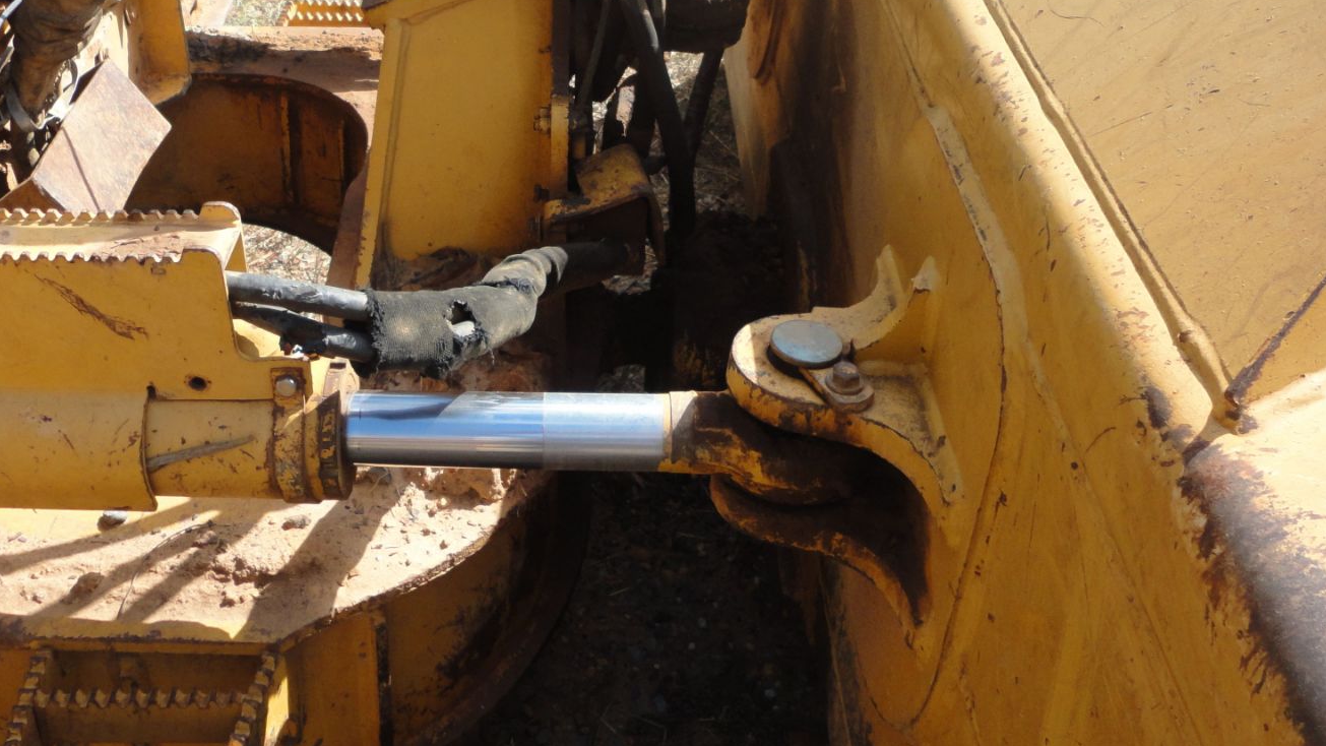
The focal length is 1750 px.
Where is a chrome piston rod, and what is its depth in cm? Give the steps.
Position in the image: (513, 428)
Endpoints: (345, 428), (670, 428)
Apparent size = 670 - 345 = 325 px
Actual size ≈ 35.3 cm
Depth = focal length * actual size / apparent size = 1750 * 35.3 / 325 = 190.1 cm
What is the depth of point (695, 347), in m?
2.584
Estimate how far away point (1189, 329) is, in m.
1.414
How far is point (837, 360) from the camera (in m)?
1.849
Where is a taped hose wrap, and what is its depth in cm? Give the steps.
Position in the image: (424, 311)
Endpoints: (240, 315), (626, 268)
Apparent size = sqrt((626 - 240)^2 + (315 - 268)^2) = 389 px
Actual size ≈ 42.3 cm
Depth = focal length * actual size / apparent size = 1750 * 42.3 / 389 = 190.3 cm
